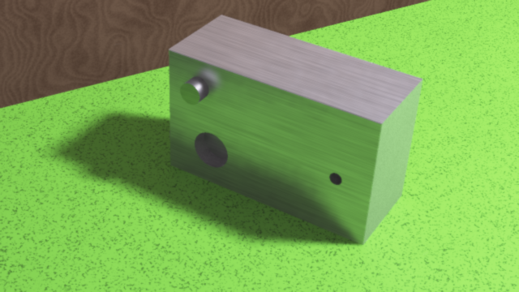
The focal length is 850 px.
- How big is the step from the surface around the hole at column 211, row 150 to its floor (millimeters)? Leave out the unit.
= 13
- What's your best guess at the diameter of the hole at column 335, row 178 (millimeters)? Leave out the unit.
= 10
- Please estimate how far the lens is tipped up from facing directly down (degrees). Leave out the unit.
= 55
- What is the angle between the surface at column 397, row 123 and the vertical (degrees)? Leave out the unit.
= 0
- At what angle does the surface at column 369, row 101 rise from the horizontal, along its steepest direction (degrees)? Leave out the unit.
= 0
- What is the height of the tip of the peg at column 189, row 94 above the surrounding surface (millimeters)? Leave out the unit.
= 12
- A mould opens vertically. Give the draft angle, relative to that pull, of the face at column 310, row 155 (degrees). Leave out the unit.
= 0
